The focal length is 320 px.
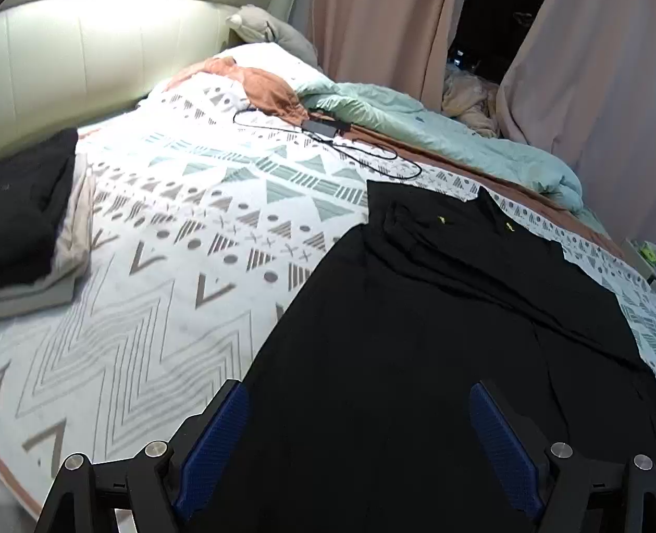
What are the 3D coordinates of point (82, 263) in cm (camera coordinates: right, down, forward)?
(-22.9, -0.9, 23.7)

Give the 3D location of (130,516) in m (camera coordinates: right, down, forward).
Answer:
(-0.115, 0.133, 0.112)

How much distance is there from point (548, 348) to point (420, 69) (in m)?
1.439

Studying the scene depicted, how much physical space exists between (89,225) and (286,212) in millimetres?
256

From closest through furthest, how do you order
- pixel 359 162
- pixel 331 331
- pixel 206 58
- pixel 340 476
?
pixel 340 476 → pixel 331 331 → pixel 359 162 → pixel 206 58

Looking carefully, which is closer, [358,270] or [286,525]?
[286,525]

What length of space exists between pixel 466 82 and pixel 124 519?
5.804 ft

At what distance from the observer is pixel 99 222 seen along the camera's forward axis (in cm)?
31.8

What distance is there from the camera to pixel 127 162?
46.9 cm

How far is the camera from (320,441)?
0.175 meters

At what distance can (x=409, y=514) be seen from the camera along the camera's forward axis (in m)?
0.143

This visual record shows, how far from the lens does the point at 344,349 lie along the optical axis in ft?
0.799

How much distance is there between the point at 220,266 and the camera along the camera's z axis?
30.0 centimetres

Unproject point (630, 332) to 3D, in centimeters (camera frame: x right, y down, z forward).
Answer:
(55.1, 10.6, 38.7)

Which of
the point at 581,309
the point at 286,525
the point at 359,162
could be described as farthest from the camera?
the point at 359,162

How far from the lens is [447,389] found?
0.232m

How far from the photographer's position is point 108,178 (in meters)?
0.407

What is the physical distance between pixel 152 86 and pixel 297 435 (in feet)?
3.548

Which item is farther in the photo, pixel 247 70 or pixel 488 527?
pixel 247 70

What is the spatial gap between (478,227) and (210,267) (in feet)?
1.430

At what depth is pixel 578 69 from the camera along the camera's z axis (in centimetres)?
96.8

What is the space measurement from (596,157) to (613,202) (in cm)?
26.7

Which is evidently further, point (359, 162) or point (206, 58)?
point (206, 58)
